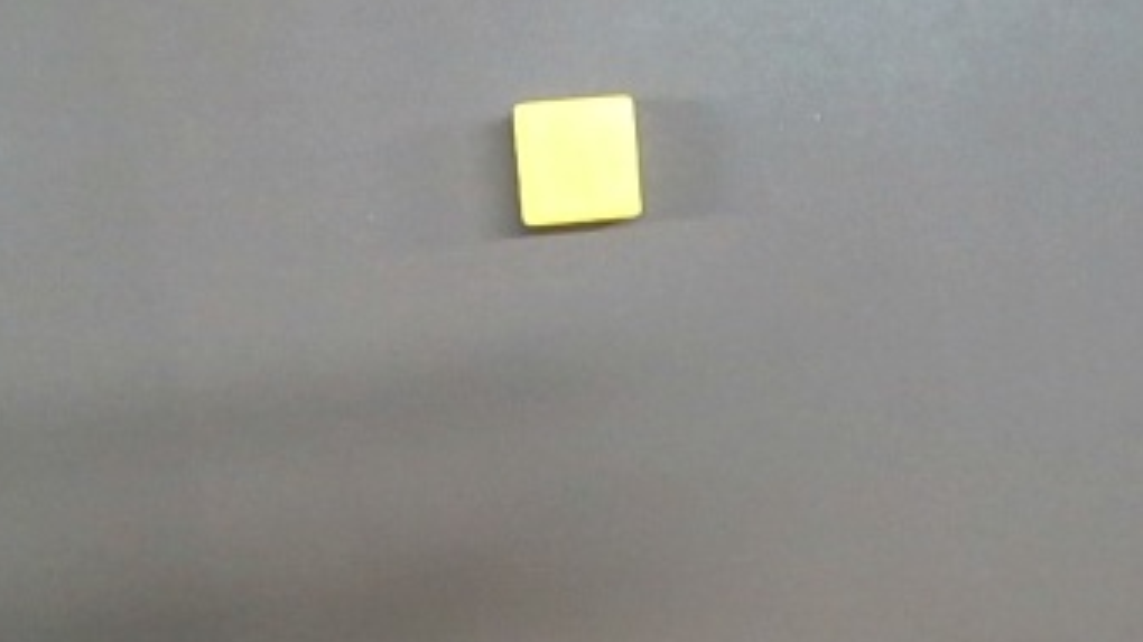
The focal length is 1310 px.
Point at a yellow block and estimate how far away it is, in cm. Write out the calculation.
Location: (576, 142)
Edge pixels: (572, 98), (583, 222)
Size in pixels = √((583 − 572)² + (222 − 98)²) = 124 px
Real size ≈ 5.1 cm
Distance = focal length × real size / size in pixels = 1310 × 5.1 / 124 = 53.9 cm
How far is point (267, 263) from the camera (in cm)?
59.3
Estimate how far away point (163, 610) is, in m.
0.629
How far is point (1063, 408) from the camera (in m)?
0.605
